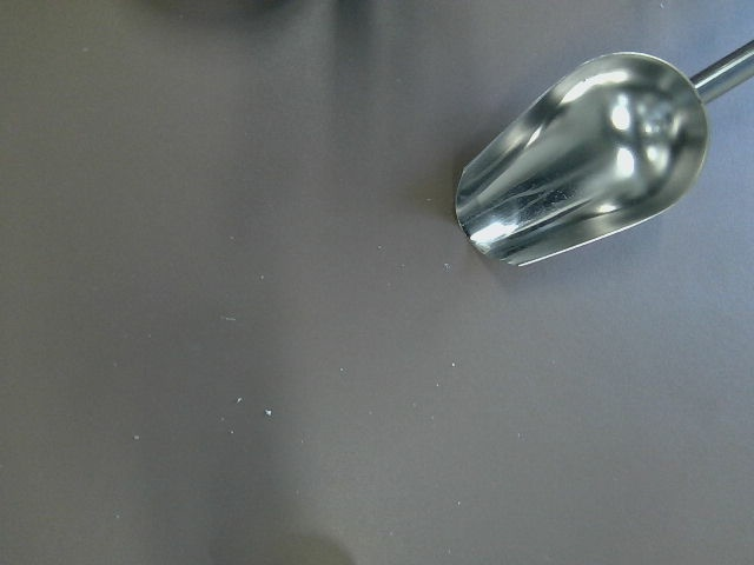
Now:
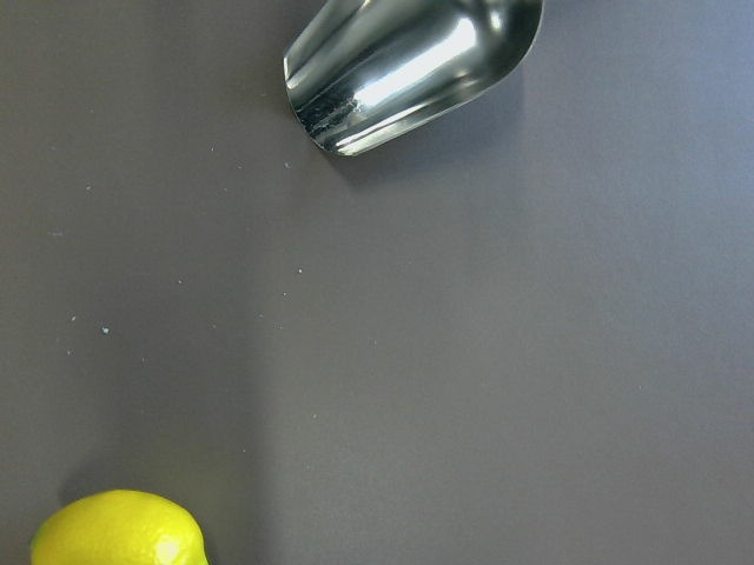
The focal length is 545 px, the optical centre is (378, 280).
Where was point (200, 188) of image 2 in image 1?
[366, 284]
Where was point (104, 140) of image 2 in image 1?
[280, 234]
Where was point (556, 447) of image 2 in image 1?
[678, 542]
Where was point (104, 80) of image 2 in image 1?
[284, 179]
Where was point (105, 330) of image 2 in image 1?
[268, 412]
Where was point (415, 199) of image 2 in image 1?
[561, 304]
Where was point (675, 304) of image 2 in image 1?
out of view
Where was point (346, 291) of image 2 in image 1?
[494, 386]
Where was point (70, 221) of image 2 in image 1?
[243, 308]
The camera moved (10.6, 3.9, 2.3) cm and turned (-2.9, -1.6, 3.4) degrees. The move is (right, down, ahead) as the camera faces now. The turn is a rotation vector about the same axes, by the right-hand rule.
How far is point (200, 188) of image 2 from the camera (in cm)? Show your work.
Same point in image 1: (366, 284)
Lens distortion: small
Corrected for the turn = (366, 284) rotated by (2.9, 1.6, -3.4) degrees = (381, 257)
Disparity in x = 381 − 200 = 181 px
Pixels from centre = 381 − 378 = 3 px
Depth = (focal length × move right − pixels from centre × move ahead) / disparity = (545 × 10.6 − 3 × 2.3) / 181 = (5777 − 6.9) / 181 = 5770.1 / 181 = 31.9 cm
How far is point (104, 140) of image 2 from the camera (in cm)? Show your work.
Same point in image 1: (280, 234)
Lens distortion: small
Corrected for the turn = (280, 234) rotated by (2.9, 1.6, -3.4) degrees = (292, 212)
Disparity in x = 292 − 104 = 188 px
Pixels from centre = 292 − 378 = -86 px
Depth = (focal length × move right − pixels from centre × move ahead) / disparity = (545 × 10.6 − (-86) × 2.3) / 188 = (5777 − (-197.8)) / 188 = 5974.8 / 188 = 31.8 cm
